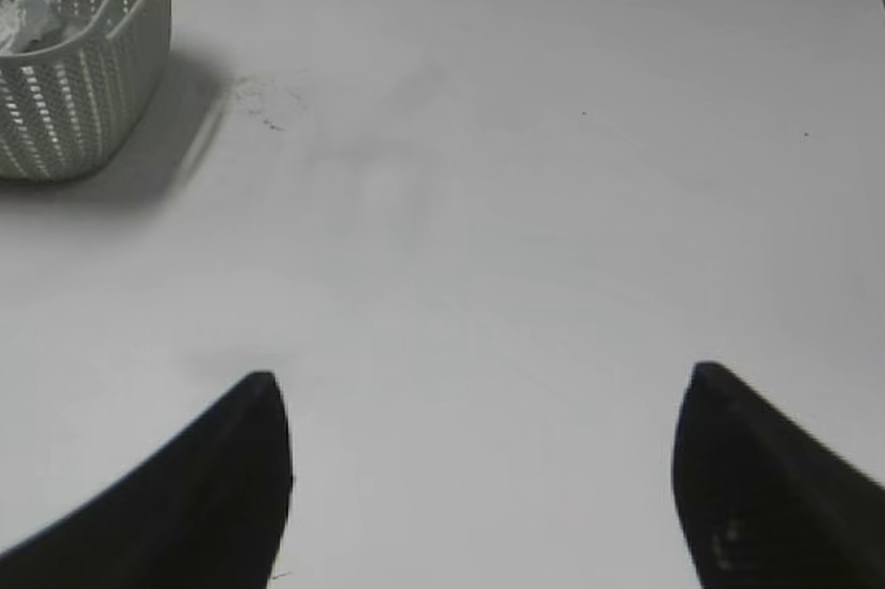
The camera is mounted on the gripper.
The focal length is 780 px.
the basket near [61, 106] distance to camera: 0.345 metres
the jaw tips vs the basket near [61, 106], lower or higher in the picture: lower
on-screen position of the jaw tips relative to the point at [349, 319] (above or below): below
